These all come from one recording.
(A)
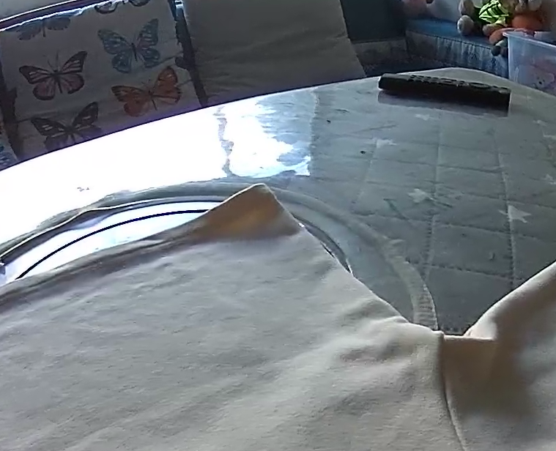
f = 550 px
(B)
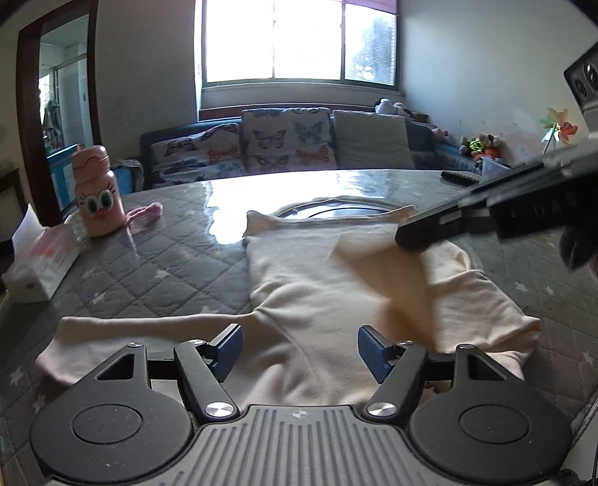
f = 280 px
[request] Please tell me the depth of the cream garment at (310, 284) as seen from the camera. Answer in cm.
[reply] 29.2 centimeters
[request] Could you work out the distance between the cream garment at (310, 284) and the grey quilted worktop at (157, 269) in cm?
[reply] 19.2 centimeters
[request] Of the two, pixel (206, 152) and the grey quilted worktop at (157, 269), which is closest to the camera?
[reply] the grey quilted worktop at (157, 269)
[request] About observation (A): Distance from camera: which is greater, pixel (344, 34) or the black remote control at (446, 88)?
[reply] pixel (344, 34)
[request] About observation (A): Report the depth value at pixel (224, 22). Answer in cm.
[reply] 184.3 centimeters
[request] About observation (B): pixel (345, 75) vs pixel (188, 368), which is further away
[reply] pixel (345, 75)
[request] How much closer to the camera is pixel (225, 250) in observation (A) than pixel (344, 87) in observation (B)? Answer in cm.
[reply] 204.5 centimeters
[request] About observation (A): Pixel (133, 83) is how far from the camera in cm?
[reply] 171.4 centimeters
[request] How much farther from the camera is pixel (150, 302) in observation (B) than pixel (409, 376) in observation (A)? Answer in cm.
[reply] 4.5 centimeters
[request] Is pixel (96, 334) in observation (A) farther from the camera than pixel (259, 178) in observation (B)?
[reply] no
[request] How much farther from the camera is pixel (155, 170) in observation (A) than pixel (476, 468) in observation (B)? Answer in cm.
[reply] 44.9 centimeters
